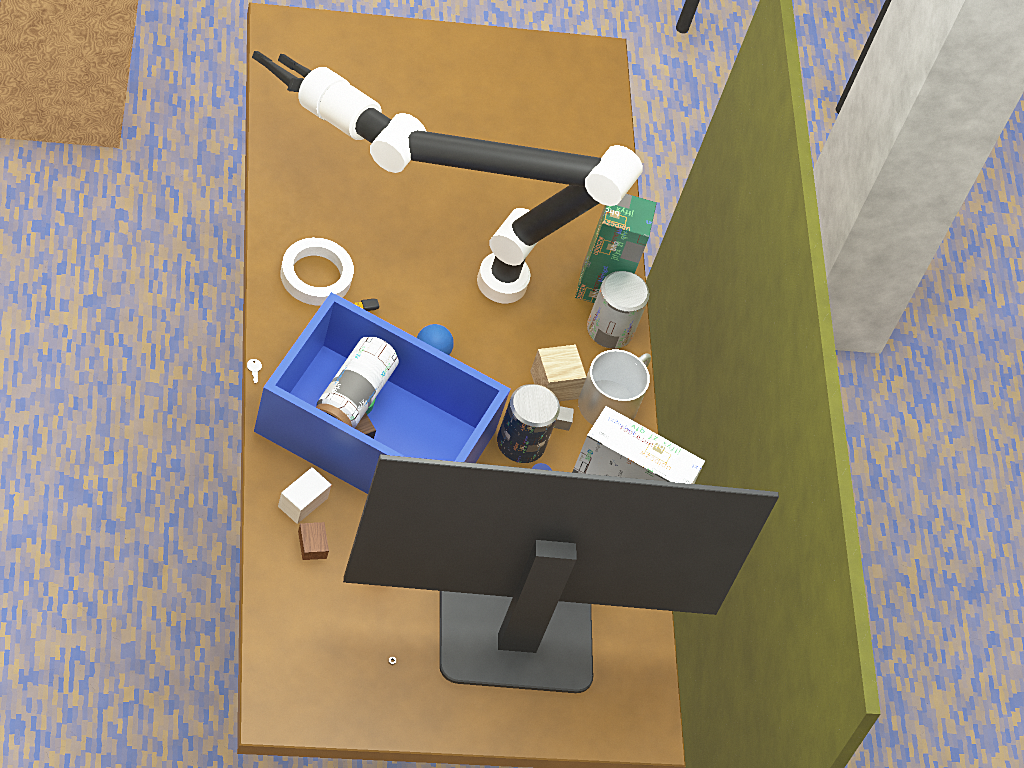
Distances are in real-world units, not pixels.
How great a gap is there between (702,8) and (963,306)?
87.5 centimetres

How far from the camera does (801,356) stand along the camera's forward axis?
4220mm

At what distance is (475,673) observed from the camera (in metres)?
3.940

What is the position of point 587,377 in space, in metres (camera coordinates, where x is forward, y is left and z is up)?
(4.183, -0.112, 0.010)

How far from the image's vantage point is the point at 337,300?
161.64 inches

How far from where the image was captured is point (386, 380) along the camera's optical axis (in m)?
4.084

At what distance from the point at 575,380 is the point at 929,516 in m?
1.421

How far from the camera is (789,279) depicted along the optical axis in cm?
431.3

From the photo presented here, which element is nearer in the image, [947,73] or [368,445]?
[368,445]

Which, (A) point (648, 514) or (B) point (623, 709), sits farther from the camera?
(B) point (623, 709)

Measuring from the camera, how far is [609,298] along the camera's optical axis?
4.216 metres

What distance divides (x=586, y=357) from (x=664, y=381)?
2.606 ft

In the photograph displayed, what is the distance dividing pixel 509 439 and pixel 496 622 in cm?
28.8

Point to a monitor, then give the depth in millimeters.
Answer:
(546, 558), 3752 millimeters

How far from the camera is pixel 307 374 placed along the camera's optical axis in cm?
416.6

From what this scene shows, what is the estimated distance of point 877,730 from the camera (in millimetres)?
5115

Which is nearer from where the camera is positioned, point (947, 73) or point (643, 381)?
point (643, 381)

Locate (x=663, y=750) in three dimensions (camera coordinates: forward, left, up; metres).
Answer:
(3.942, -0.212, -0.514)

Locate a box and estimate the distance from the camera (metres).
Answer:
(616,243), 4.213 metres
